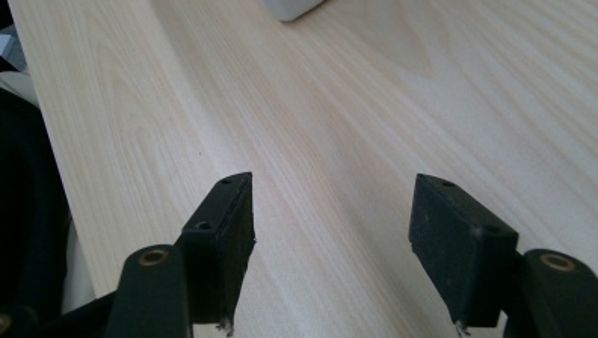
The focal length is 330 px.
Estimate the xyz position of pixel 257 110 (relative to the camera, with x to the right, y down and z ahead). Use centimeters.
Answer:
(-2.6, -3.6, 20.4)

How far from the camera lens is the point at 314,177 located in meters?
0.182

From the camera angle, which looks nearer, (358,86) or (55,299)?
(358,86)

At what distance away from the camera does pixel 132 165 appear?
0.221m

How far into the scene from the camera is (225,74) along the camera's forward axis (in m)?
0.218

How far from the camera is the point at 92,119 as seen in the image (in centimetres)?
24.3

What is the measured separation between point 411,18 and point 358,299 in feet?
0.519

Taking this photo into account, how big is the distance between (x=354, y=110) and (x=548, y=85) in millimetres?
95

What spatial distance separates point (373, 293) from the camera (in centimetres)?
15.8

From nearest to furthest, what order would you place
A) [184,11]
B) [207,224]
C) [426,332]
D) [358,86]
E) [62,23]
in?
[207,224] < [426,332] < [358,86] < [184,11] < [62,23]

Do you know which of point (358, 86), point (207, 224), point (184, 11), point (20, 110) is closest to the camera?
point (207, 224)

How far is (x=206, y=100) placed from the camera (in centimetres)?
21.7

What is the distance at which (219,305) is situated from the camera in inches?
2.89

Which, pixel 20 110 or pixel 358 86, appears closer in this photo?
pixel 358 86

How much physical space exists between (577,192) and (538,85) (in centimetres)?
5.5

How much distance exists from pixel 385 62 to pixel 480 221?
0.137 meters

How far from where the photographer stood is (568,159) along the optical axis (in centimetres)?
14.9

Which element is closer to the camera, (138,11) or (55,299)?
(138,11)

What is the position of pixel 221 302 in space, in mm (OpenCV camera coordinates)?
(-17, 30, 73)

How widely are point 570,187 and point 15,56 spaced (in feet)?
6.200

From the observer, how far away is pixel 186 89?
22.5 centimetres

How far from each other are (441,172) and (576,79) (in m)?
0.077

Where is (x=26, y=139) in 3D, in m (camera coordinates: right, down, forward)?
(-0.282, -0.030, 0.338)
